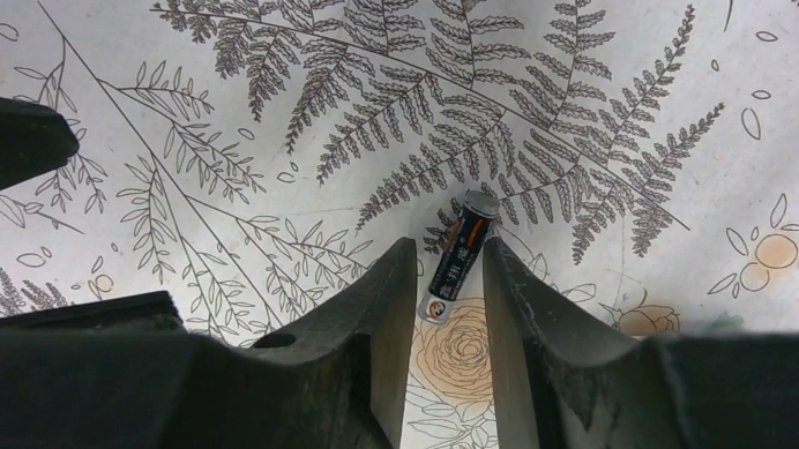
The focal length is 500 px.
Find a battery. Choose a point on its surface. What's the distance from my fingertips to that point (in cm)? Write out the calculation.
Where the fingertips would meet: pixel (448, 249), depth ≈ 14.9 cm
Battery: pixel (482, 206), depth ≈ 14.7 cm
Ahead = object depth − fingertip depth = 14.7 − 14.9 = -0.2 cm
Right of the fingertips ≈ 1.0 cm
Down from the fingertips ≈ -1.3 cm
Total distance = √(ahead² + right² + down²) = √((-0.2)² + 1.0² + (-1.3)²) = 1.7 cm
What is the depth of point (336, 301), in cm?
9.6
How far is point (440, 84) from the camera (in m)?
0.140
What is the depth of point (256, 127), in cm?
14.5
